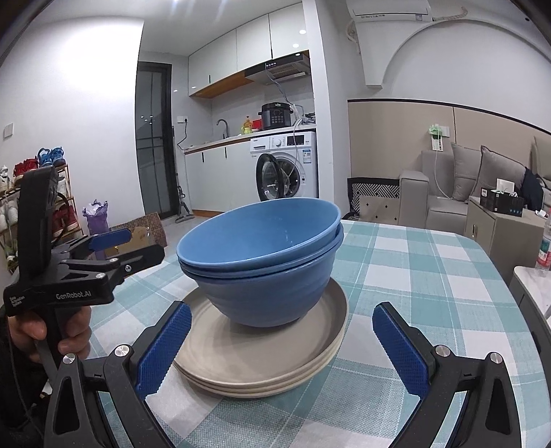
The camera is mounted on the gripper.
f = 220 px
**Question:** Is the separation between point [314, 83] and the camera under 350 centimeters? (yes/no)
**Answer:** Yes

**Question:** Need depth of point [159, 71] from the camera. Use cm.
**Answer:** 203.5

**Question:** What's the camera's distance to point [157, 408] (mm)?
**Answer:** 122

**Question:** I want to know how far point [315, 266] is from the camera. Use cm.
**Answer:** 15.8

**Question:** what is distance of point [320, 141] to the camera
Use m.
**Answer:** 1.591

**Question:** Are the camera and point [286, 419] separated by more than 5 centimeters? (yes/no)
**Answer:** Yes

